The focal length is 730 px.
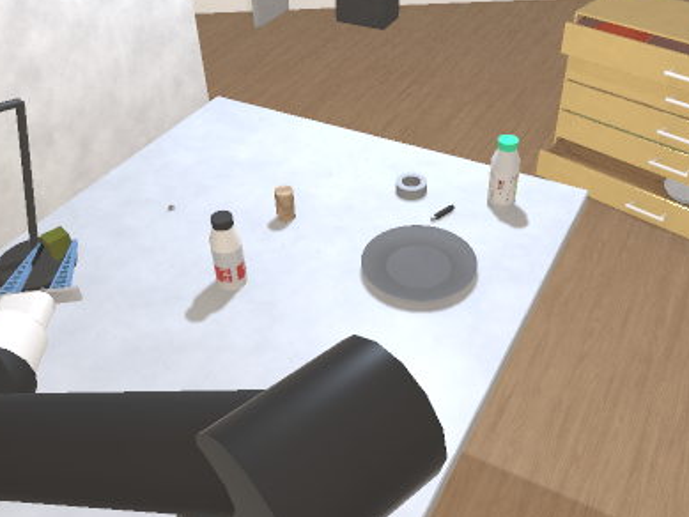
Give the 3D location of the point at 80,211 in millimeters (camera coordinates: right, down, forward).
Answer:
(-436, -78, 1195)

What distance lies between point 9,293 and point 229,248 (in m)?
0.343

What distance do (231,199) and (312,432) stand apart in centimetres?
86.8

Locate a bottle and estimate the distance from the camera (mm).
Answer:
(227,252), 991 mm

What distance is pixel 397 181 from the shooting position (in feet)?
3.927

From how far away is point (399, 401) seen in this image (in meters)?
0.399

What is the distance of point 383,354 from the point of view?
416mm

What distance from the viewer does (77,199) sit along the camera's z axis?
1223mm

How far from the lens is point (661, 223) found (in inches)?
88.11

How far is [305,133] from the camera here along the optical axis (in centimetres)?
136.2

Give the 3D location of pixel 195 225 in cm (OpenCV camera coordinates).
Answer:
(-23.7, -5.3, 115.5)

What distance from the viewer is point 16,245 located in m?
1.104

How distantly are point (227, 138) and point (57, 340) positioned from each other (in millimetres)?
535

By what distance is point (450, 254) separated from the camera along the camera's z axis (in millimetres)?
1070

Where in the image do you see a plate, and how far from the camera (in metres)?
[418, 262], 1.062 metres
